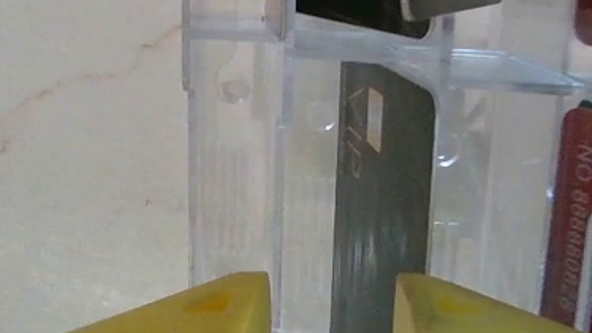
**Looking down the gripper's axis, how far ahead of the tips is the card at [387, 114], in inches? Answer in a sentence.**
To be level with the card at [387, 114], the gripper must still advance 1.0 inches.

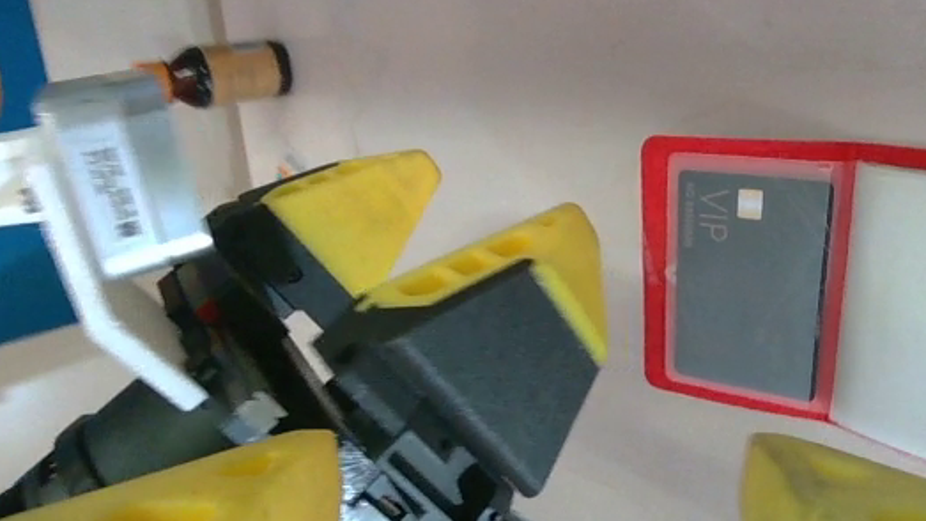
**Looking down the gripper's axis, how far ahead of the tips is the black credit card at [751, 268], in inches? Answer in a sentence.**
To be level with the black credit card at [751, 268], the gripper must still advance 5.9 inches.

